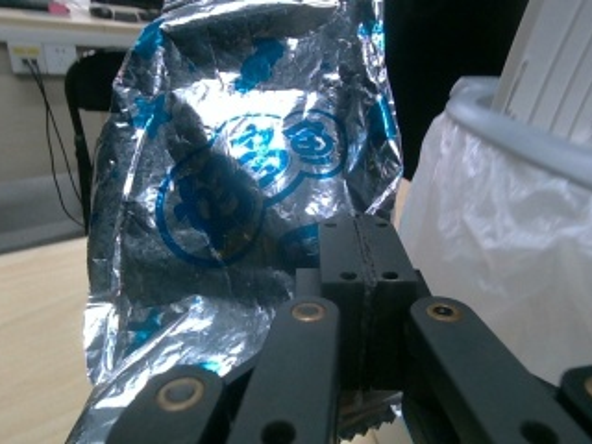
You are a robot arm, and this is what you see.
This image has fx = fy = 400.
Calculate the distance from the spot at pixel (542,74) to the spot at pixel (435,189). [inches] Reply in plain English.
Approximately 3.1 inches.
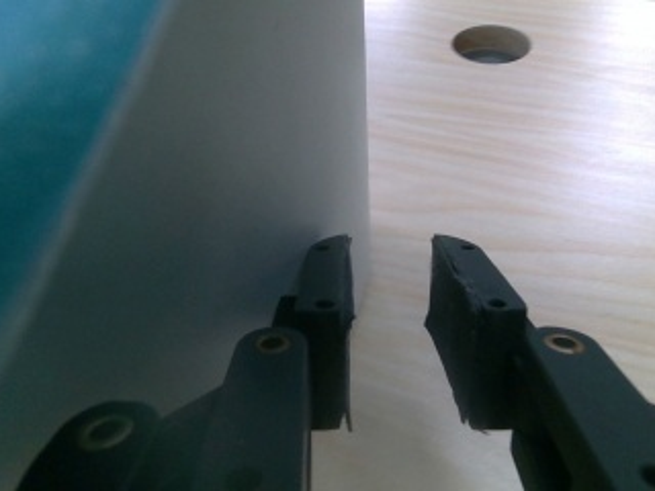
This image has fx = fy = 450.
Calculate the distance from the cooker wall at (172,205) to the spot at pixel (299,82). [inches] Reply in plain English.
Approximately 1.6 inches.
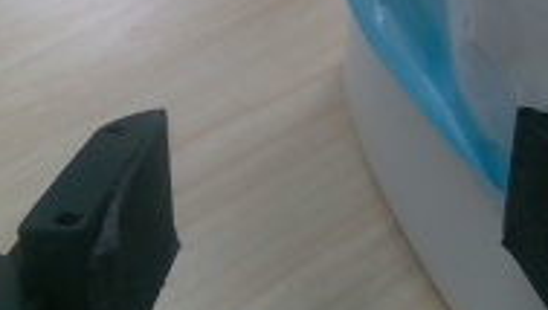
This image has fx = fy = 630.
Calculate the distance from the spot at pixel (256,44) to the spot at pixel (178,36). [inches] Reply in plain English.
Approximately 1.1 inches.
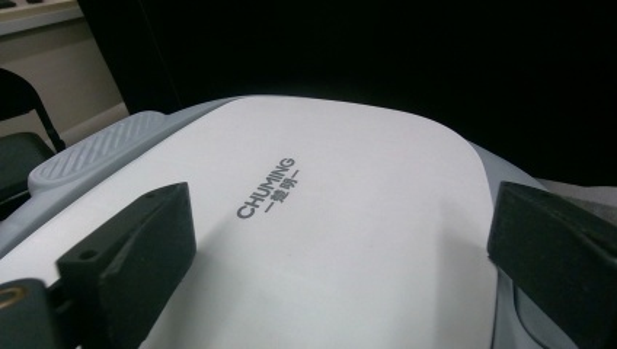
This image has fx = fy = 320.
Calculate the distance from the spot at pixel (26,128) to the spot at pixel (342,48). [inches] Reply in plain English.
Approximately 53.5 inches.
